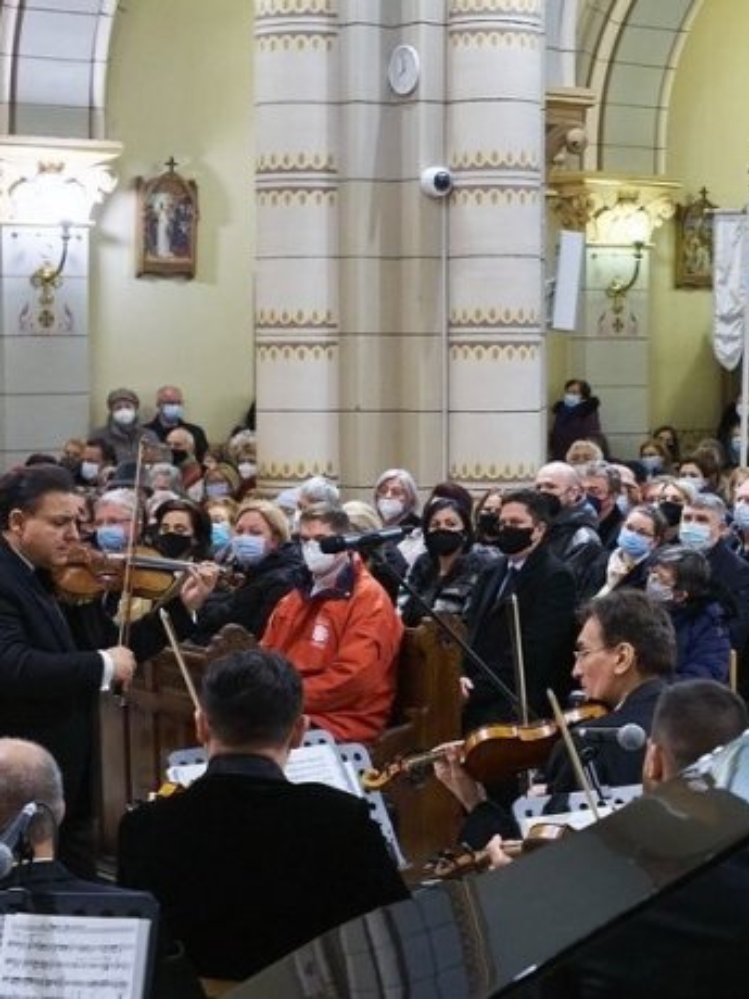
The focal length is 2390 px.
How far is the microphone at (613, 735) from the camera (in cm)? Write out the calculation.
Edges: (577, 739), (647, 735)
Actual span parallel to the image plane ≈ 17.4 cm
Span in pixels = √((647 - 577)² + (739 - 735)²) = 70 px
Depth = focal length × actual span / span in pixels = 2390 × 17.4 / 70 = 594.1 cm
